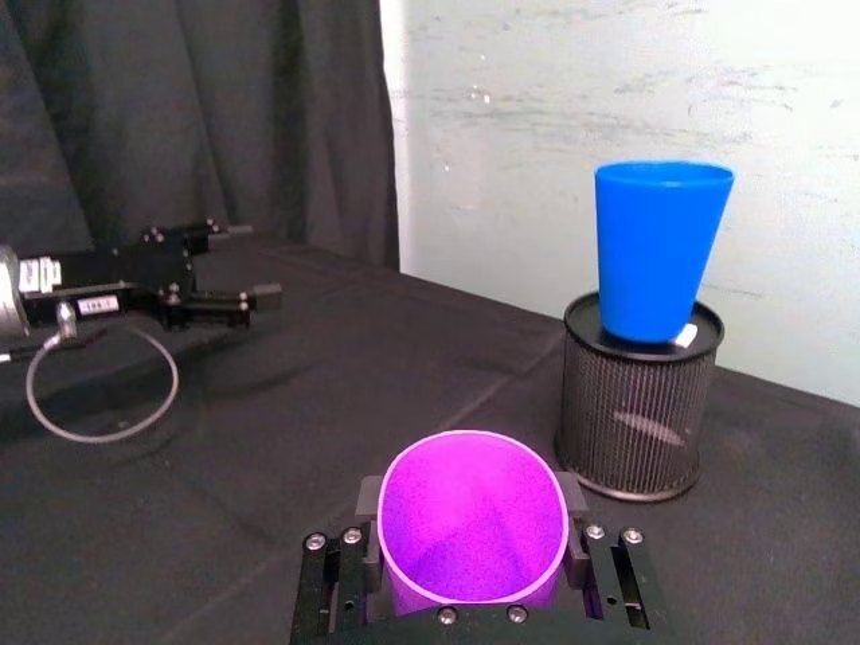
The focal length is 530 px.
### How far is the purple cup @ column 473, row 511 to the blue cup @ column 659, row 207, in inches? Digits only.
6.0

### Next: overall length of the blue cup @ column 659, row 207. Measure in inches. Digits only.
3.7

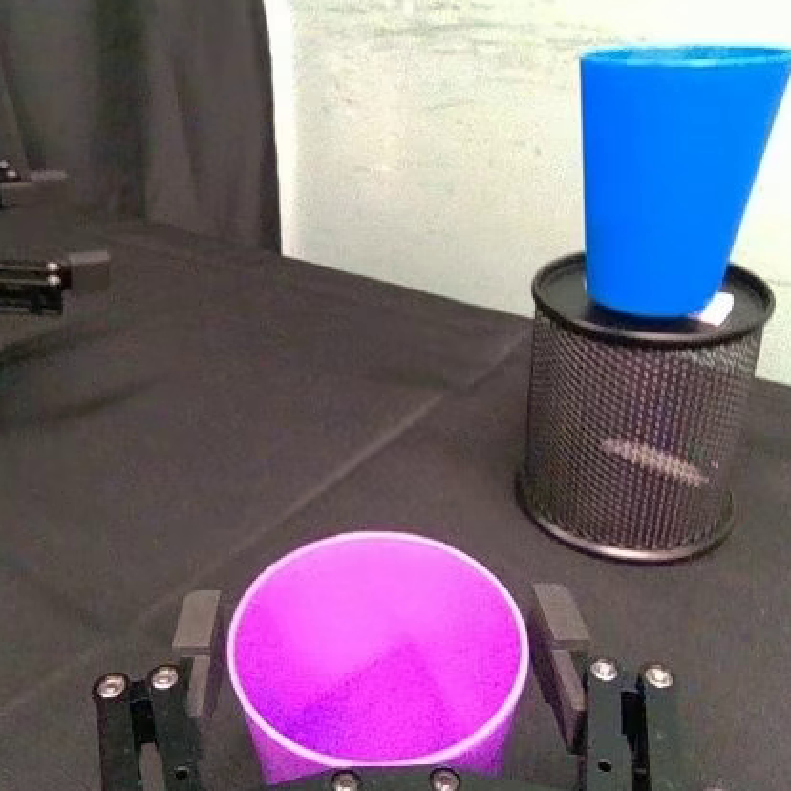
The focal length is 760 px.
### How far is the blue cup @ column 675, row 119 to the purple cup @ column 379, row 648, in inches? Digits only.
6.7

